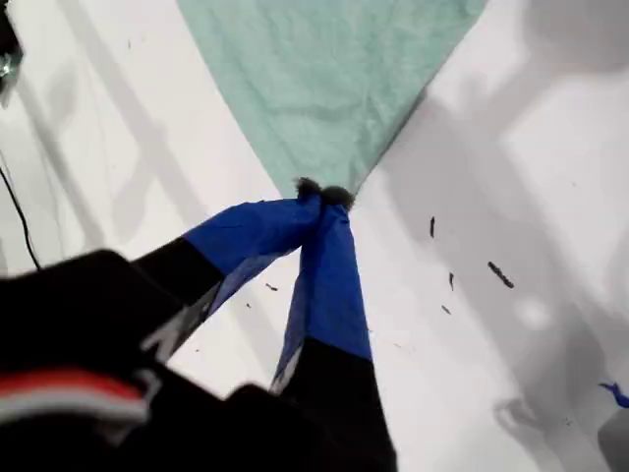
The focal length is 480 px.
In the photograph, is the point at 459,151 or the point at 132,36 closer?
the point at 459,151

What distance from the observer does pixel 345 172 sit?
0.906 feet

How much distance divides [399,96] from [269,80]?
9.0 centimetres

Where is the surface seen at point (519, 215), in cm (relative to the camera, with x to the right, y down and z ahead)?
(9.9, -1.0, 23.1)

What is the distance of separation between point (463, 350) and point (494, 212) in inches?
3.08

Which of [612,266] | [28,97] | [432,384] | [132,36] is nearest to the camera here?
[612,266]

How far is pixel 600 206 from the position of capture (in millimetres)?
212

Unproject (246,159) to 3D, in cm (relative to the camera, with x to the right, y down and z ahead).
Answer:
(-4.5, -5.2, 32.7)

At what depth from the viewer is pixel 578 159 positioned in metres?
0.213

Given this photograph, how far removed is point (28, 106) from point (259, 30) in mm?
331

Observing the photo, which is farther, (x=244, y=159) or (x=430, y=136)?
(x=244, y=159)

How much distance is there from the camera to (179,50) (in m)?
0.342

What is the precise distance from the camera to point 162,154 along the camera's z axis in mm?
382

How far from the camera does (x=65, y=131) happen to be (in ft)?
1.529

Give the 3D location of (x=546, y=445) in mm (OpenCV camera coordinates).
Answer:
(120, 107, 248)

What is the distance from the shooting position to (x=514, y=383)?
0.822ft

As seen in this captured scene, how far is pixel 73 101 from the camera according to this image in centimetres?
44.5

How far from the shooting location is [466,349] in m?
0.261

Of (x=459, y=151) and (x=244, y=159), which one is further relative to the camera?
(x=244, y=159)

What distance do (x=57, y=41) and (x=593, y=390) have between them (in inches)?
19.19

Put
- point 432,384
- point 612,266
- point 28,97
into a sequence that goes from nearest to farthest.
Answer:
point 612,266 → point 432,384 → point 28,97

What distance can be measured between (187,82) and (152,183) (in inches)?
3.83
